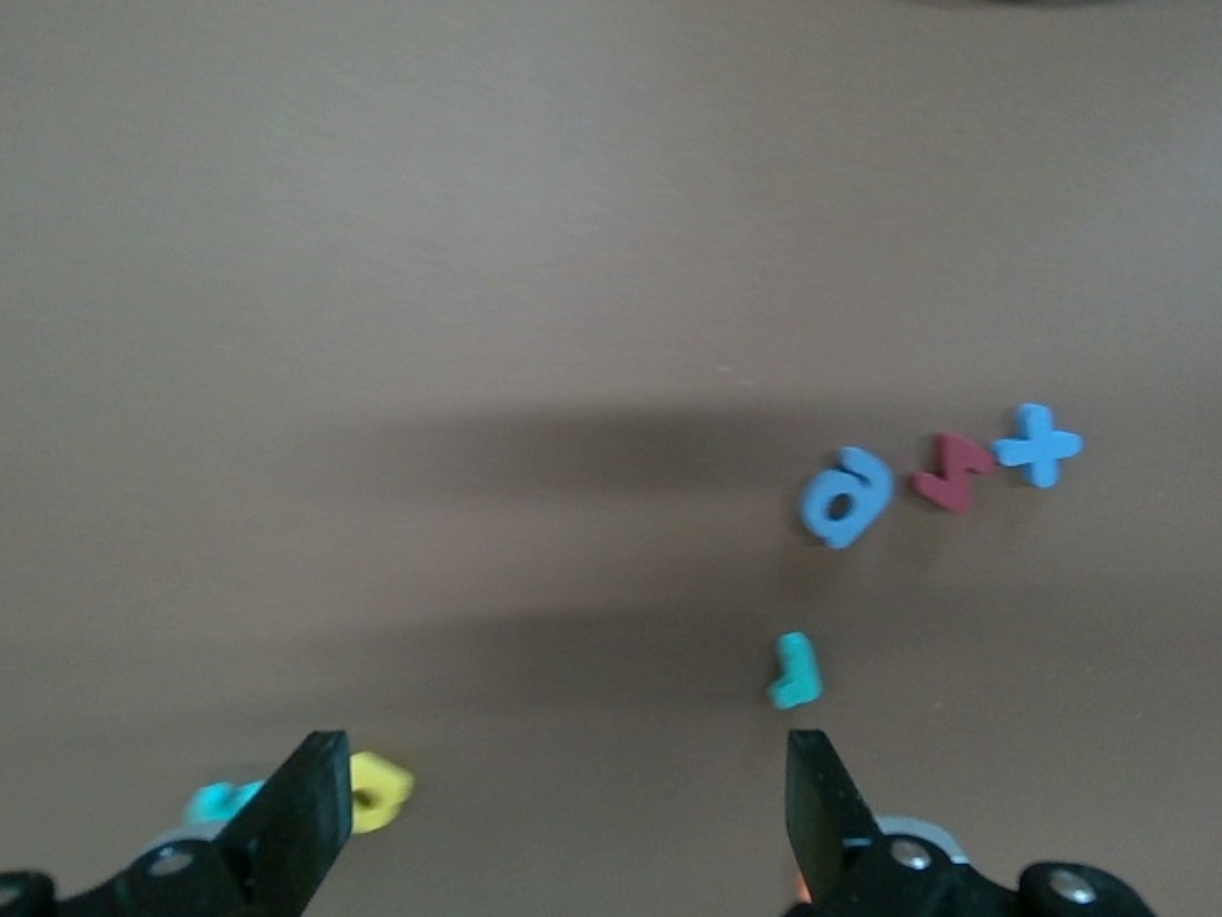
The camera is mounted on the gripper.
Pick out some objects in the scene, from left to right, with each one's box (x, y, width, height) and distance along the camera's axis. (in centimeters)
1. light blue foam piece: [183, 781, 80, 44]; 27.0 cm
2. light blue foam piece: [769, 632, 54, 77]; 27.0 cm
3. light blue foam piece: [800, 447, 94, 101]; 26.0 cm
4. blue plus sign: [993, 403, 90, 86]; 26.0 cm

